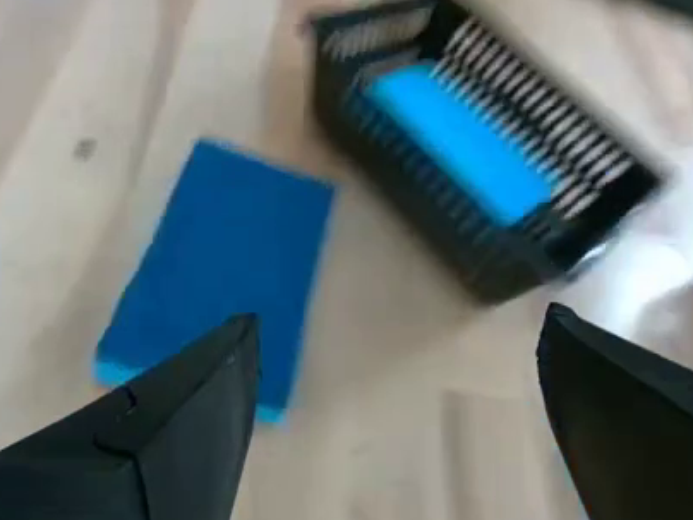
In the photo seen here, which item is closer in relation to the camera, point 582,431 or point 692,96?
point 582,431

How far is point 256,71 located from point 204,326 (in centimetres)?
15.6

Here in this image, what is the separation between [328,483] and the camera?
0.191 metres

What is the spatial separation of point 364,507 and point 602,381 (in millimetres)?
131

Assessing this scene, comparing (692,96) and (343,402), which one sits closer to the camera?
(343,402)

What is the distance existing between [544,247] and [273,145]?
0.473ft

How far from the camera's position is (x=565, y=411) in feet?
0.306

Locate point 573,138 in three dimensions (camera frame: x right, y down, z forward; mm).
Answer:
(114, -61, 277)

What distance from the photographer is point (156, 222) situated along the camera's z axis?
224 millimetres

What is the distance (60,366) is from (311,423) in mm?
86

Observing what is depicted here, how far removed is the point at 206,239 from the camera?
0.212 m

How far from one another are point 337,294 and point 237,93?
0.388 ft

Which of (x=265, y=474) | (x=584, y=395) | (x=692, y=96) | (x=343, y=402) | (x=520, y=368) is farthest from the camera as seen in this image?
(x=692, y=96)

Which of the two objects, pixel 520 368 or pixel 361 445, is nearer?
pixel 361 445

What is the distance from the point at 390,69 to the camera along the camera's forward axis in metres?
0.292

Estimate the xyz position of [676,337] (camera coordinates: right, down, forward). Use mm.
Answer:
(169, 39, 282)

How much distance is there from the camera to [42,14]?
0.868 feet

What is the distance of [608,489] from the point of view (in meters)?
0.082

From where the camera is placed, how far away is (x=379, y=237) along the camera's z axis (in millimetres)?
256

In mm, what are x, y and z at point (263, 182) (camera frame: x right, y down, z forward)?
(-35, -33, 237)

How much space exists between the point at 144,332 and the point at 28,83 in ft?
0.440

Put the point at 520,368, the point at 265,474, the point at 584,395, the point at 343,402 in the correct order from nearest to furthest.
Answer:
the point at 584,395
the point at 265,474
the point at 343,402
the point at 520,368

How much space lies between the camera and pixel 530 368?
0.795 feet
